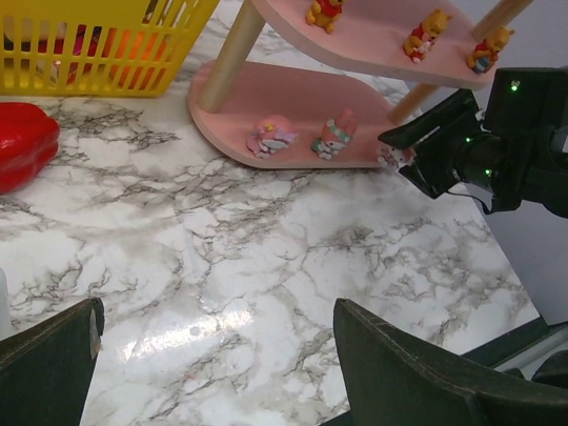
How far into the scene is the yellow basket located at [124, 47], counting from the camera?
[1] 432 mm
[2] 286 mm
1

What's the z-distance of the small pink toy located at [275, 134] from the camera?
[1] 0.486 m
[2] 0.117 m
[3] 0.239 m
1

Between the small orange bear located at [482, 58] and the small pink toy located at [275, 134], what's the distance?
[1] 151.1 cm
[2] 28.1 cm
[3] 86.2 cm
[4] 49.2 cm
2

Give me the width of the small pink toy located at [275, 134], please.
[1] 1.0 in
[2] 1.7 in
2

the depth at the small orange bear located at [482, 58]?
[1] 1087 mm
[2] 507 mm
2

